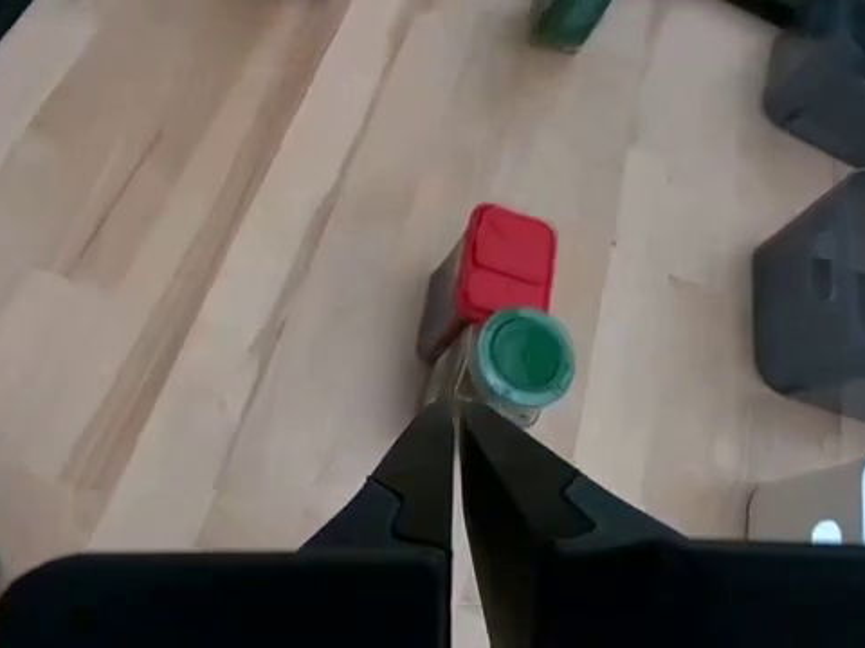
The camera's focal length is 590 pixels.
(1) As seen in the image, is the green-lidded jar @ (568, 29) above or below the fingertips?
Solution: Above.
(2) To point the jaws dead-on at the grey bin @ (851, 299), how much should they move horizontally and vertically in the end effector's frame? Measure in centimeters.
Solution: Right 26.2 cm / down 4.9 cm.
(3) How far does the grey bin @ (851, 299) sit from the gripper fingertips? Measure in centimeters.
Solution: 35.1 cm.
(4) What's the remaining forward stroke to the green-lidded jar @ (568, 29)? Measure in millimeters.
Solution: 398 mm.
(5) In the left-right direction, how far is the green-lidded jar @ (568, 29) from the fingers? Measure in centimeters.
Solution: Right 12.6 cm.
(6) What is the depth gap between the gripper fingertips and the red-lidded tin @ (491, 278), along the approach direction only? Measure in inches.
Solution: 7.0 in.
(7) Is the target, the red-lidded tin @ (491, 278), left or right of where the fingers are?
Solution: Right.
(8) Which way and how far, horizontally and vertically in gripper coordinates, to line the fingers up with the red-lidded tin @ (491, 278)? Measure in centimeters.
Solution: Right 3.9 cm / down 2.2 cm.
